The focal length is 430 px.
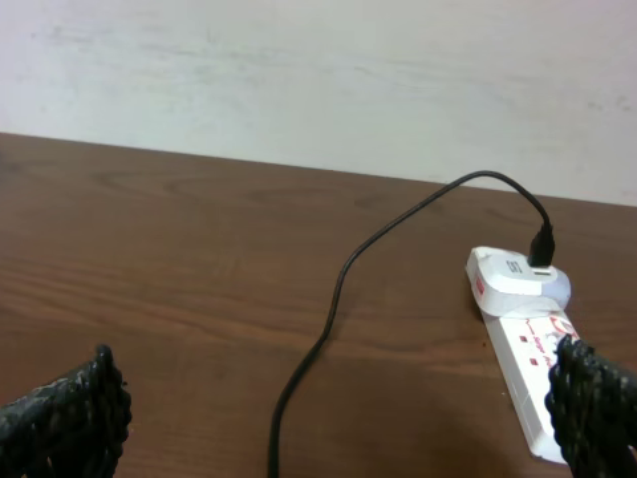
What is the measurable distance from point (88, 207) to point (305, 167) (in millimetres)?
286

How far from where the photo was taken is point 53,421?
0.244 ft

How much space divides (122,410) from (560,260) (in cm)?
47.3

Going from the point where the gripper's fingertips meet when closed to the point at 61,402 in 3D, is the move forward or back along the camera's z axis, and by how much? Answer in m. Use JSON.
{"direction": "back", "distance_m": 0.017}

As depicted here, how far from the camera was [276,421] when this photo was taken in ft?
0.90

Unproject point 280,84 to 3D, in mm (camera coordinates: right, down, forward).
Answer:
(-49, -204, 568)

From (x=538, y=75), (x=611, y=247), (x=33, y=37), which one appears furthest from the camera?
(x=33, y=37)

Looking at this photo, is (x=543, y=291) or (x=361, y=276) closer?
(x=543, y=291)

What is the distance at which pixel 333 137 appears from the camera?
0.60 m

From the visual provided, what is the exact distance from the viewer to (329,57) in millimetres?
544

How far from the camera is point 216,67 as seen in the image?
22.23 inches

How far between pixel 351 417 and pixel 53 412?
0.23 metres

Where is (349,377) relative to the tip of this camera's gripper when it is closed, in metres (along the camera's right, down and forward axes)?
(0.020, 0.065, 0.214)

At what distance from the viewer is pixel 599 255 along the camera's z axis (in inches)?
18.52

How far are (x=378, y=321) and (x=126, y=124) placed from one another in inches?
18.74

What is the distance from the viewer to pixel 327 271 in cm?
41.6

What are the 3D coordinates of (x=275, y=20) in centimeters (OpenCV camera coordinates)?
(-5.3, -26.9, 52.9)

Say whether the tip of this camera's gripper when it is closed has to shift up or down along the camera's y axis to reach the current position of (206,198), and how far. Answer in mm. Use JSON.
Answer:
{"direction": "up", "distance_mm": 84}

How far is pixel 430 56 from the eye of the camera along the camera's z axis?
1.743 ft

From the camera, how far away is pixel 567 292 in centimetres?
32.8

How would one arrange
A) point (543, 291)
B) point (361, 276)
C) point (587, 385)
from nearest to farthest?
point (587, 385) < point (543, 291) < point (361, 276)

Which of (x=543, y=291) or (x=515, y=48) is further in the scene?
(x=515, y=48)

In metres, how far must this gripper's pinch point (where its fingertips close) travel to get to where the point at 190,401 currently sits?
0.22

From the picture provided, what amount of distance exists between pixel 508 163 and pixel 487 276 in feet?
1.05

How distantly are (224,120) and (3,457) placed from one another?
578 mm

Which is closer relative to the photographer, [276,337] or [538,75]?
[276,337]

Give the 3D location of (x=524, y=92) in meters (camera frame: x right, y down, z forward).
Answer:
(0.264, -0.188, 0.541)
